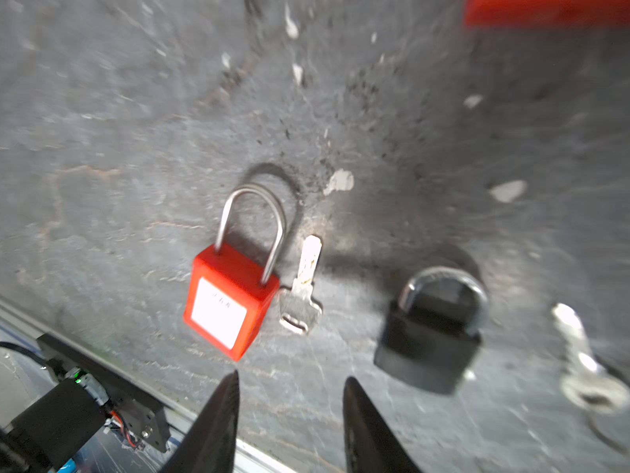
(1) to avoid bumping into the red plastic steel-shackled padlock at <232, 289>, should the gripper go left or right?
[A] left
[B] right
Solution: [B]
(2) How should the red plastic steel-shackled padlock at <232, 289> be displaced, using the camera's left/right, up/down and forward/back directions, so that it sits where the silver key at <300, 311> is?
[A] right: 3.1cm, down: 1.3cm, forward: 1.5cm
[B] left: 3.1cm, down: 1.3cm, forward: 1.5cm
Solution: [A]
